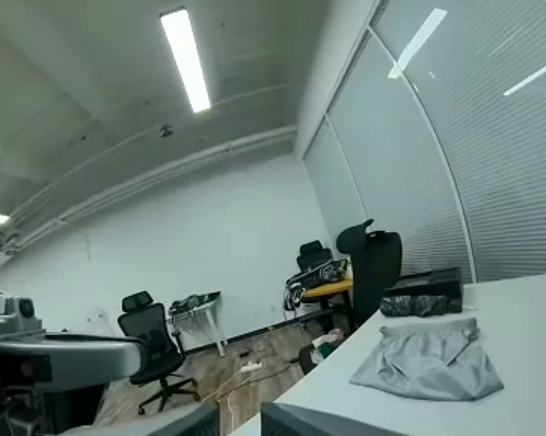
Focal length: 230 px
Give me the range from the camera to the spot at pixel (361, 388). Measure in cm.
That's 34.5 centimeters.
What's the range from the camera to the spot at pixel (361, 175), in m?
2.196 meters.
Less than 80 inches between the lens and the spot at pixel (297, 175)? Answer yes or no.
no
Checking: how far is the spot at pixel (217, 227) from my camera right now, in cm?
Estimated at 328.7 centimeters.
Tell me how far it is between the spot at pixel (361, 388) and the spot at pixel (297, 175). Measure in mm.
Roughly 3362 millimeters in a straight line.
